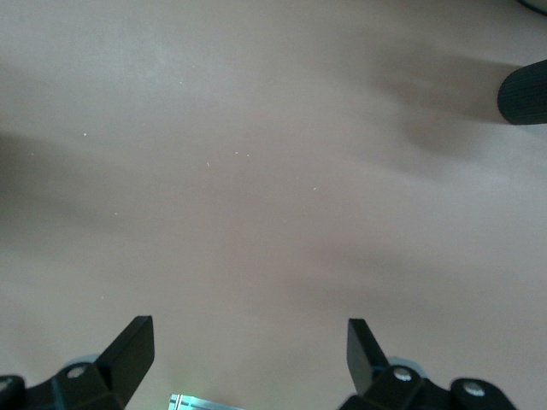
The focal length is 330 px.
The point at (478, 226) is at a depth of 60.1 cm.
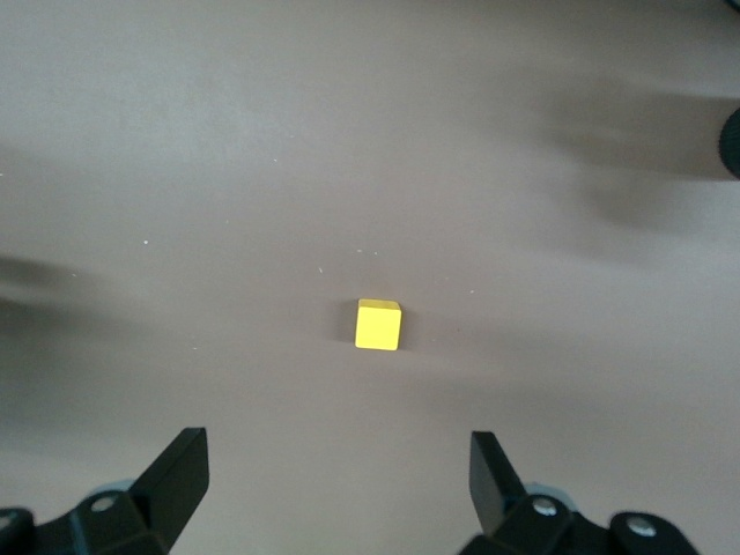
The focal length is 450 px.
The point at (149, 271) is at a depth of 56.1 cm.
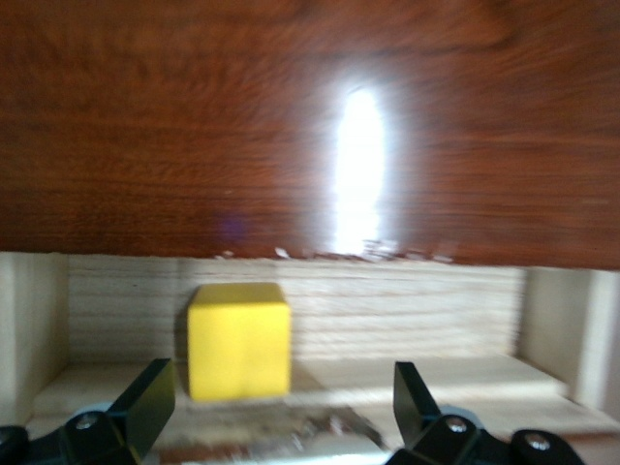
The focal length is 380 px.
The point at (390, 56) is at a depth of 14.5 cm.
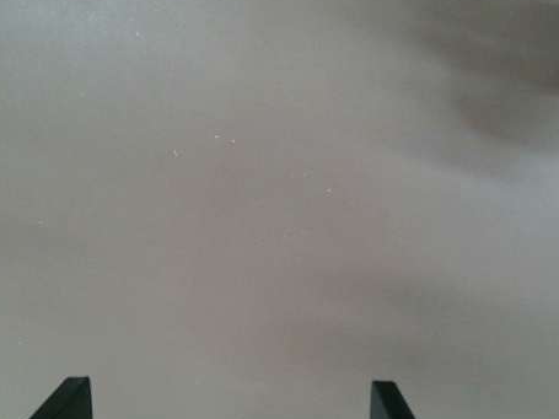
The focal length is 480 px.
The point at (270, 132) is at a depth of 57.6 cm.
